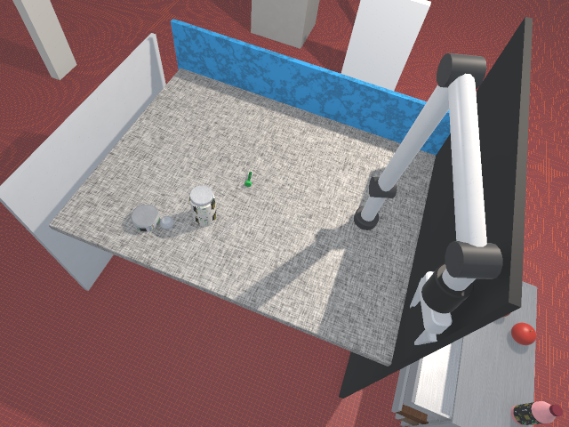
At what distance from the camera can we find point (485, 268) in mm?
633

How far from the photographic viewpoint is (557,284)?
2.044 metres

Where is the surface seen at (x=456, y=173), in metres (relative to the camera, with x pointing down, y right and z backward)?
(-0.070, 0.306, -0.690)

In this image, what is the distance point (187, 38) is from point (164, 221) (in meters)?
0.766

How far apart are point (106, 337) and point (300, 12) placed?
2.308 metres

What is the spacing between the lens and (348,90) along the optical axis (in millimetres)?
1429

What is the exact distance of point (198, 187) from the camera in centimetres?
118.0

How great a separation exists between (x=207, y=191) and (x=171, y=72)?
1.757 meters

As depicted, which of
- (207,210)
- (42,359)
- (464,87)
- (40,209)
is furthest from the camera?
(42,359)

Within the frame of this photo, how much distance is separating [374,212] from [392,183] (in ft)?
0.543

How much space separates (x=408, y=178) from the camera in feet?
4.753

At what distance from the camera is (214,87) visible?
160.1 cm

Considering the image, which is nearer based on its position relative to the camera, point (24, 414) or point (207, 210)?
point (207, 210)

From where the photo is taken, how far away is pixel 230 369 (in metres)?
1.669

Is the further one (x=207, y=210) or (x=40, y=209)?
(x=40, y=209)

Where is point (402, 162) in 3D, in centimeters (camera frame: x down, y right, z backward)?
(-13.2, 30.3, -99.8)

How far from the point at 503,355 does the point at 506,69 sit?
0.952 m

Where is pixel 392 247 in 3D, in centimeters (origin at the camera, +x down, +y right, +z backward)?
(11.4, 35.8, -128.6)

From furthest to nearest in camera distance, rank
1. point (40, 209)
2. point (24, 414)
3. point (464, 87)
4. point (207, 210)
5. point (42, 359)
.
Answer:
1. point (42, 359)
2. point (24, 414)
3. point (40, 209)
4. point (207, 210)
5. point (464, 87)

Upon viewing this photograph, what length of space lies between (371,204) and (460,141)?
530mm

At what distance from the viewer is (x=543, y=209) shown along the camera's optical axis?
229.8 centimetres

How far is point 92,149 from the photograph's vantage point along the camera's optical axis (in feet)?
4.764
